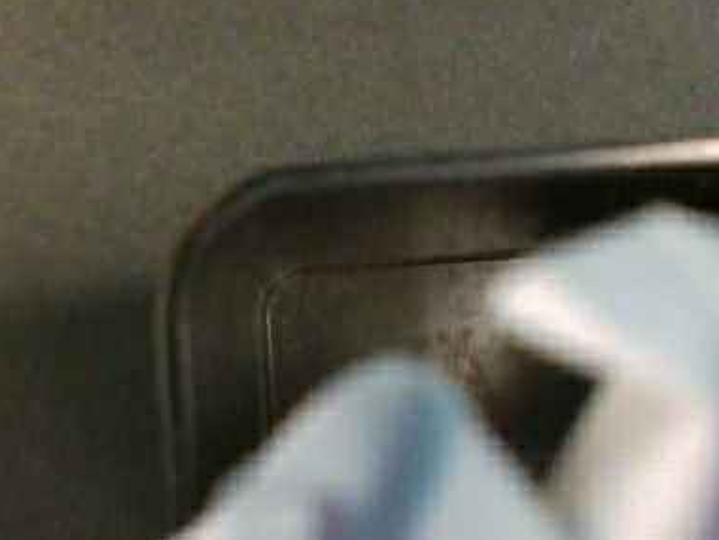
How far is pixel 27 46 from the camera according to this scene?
202 millimetres

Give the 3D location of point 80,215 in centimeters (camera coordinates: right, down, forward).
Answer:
(-5.0, -1.0, 20.2)

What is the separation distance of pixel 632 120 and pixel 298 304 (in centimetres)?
6.7

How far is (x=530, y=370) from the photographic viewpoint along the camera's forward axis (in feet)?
0.668

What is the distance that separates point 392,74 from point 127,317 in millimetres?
64

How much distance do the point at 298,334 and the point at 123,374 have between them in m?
0.032

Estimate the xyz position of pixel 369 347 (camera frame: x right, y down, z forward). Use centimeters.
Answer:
(0.2, 1.4, 20.2)

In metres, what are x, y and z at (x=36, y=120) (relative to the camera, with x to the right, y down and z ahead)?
(-0.057, -0.027, 0.202)

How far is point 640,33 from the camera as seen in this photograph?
209mm

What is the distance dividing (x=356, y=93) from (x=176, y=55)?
3.3 cm

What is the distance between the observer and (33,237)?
201 mm

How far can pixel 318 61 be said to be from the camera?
20.6 cm

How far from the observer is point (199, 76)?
20.4cm

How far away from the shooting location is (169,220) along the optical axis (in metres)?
0.203

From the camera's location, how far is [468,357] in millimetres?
203

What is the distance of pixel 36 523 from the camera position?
0.199m

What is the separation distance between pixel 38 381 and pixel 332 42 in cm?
8.0

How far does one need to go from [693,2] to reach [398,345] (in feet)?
0.260
